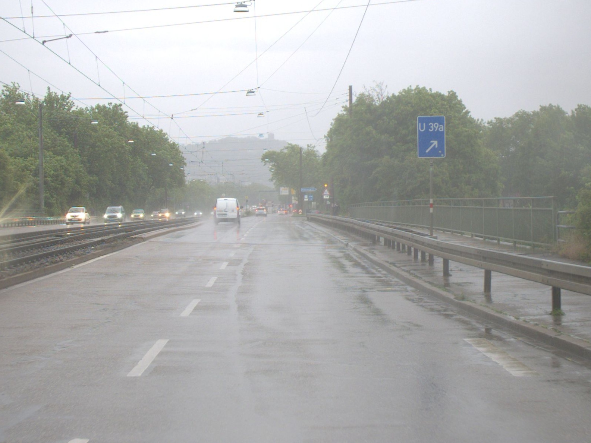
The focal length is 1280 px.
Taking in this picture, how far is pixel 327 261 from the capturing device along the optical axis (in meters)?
27.8

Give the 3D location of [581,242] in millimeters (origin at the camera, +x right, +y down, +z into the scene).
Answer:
(6377, 467, 28490)

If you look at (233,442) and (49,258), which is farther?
(49,258)

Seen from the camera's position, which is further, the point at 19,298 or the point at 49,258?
the point at 49,258

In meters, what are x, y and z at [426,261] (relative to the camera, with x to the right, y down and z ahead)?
(2.82, 0.86, 27.64)

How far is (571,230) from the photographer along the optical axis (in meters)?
30.3

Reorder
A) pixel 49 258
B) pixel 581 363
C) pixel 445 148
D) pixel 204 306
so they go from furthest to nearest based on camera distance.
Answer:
pixel 49 258, pixel 445 148, pixel 204 306, pixel 581 363

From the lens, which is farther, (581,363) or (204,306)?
(204,306)

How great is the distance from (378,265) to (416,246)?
5628 millimetres

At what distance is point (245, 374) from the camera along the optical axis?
1107 cm

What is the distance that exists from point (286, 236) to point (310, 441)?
19.8 metres

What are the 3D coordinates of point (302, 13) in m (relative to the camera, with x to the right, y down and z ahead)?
(0.16, -4.45, 27.54)

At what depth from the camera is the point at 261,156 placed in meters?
27.7

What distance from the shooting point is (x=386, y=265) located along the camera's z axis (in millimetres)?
27721

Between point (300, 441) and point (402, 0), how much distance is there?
803 inches

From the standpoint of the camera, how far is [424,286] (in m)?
27.7

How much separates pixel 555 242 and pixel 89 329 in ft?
54.7

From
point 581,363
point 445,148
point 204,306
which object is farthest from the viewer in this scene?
point 445,148

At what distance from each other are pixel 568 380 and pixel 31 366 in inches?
189

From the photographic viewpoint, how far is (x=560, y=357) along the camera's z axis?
1272 centimetres

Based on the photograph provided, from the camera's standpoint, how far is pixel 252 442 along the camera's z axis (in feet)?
26.2

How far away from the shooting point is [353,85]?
27.7 meters

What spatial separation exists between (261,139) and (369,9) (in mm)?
3633
